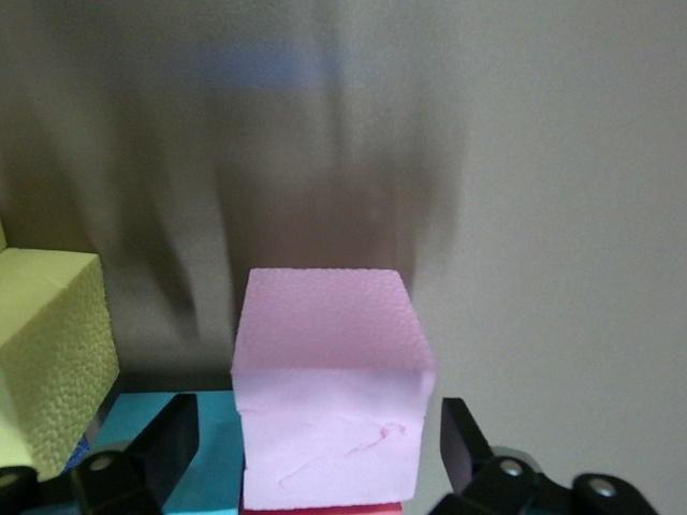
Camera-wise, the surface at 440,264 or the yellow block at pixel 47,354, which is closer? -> The yellow block at pixel 47,354.
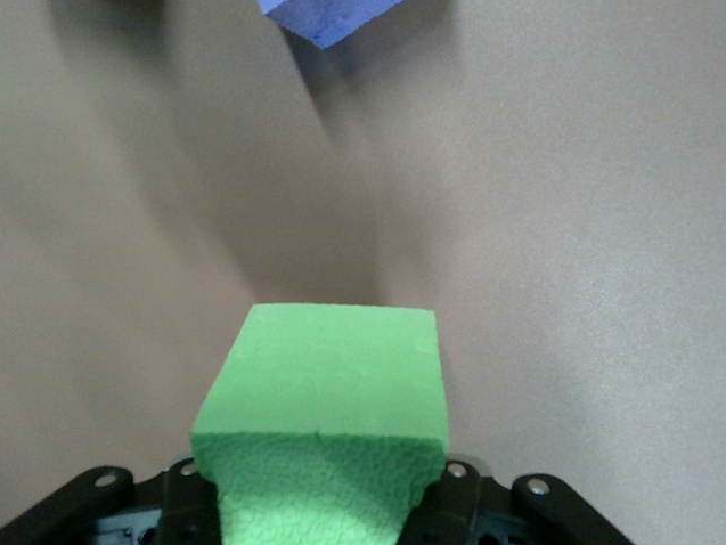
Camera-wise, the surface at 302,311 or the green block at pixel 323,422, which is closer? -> The green block at pixel 323,422.
